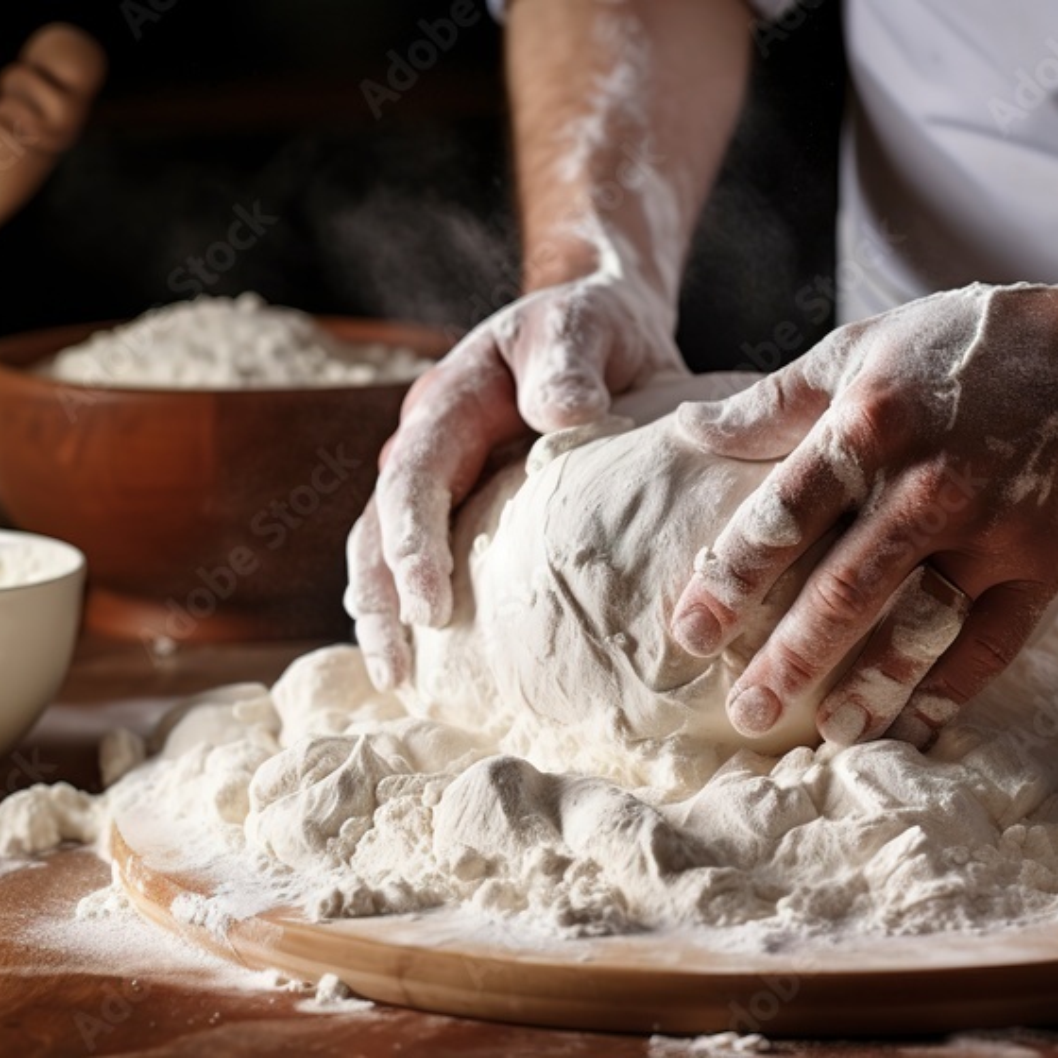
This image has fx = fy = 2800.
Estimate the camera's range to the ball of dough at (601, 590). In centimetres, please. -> It's about 87.0 centimetres away.
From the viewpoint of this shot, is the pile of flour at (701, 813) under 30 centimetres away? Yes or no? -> no
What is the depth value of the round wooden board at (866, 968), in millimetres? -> Maybe 758 millimetres.
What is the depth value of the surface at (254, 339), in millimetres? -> Estimated at 1212 millimetres.
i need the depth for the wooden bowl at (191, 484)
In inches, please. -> Estimated at 45.4 inches.
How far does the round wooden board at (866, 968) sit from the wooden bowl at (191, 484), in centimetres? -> Around 48.8 centimetres, point to point.
